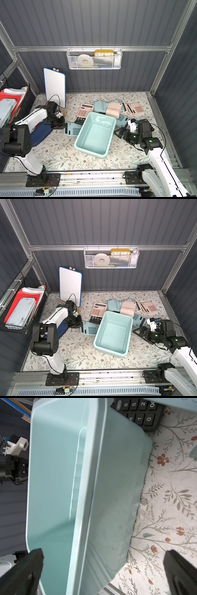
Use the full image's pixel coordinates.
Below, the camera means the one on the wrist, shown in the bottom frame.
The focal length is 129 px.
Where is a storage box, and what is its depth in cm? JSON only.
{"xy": [97, 449], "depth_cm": 11.3}
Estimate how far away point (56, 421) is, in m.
0.264
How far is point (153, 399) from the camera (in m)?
0.189
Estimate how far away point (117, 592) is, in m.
0.290
